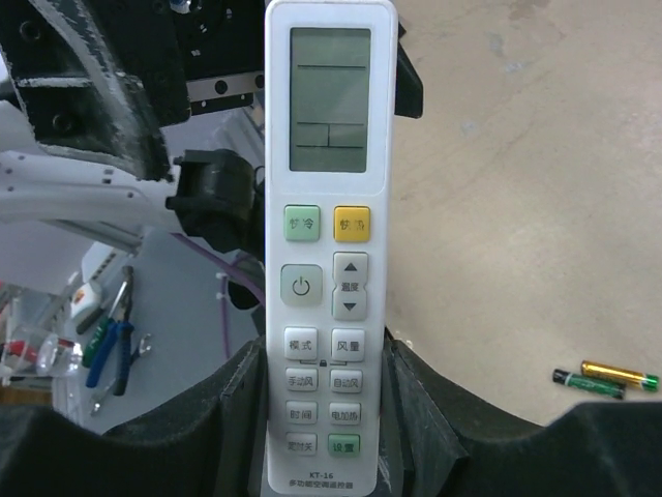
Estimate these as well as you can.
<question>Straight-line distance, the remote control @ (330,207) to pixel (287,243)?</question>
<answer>0.6 inches</answer>
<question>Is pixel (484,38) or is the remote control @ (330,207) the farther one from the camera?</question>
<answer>Pixel (484,38)</answer>
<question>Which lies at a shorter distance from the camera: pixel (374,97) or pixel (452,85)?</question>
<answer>Pixel (374,97)</answer>
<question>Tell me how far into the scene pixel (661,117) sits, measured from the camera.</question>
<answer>13.0 inches</answer>
